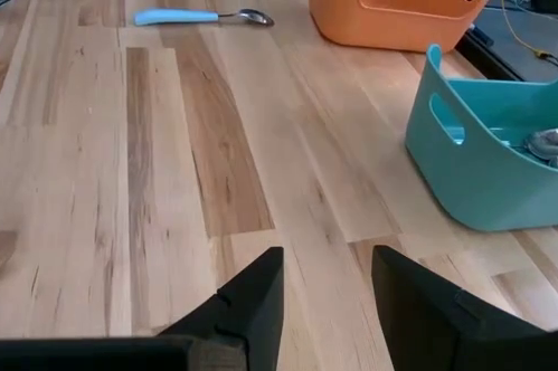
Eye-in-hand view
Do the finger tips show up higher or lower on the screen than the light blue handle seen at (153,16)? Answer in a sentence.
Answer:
The finger tips are lower in the frame.
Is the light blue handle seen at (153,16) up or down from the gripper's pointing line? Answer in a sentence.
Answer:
Go up.
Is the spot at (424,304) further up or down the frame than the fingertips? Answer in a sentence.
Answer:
The spot at (424,304) is further down in the frame.
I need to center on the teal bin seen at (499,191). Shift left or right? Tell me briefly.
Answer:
The teal bin? right.
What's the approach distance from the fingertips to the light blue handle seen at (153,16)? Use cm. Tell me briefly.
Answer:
Approximately 32.1 cm.
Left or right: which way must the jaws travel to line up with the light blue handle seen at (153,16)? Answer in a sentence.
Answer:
That's left.
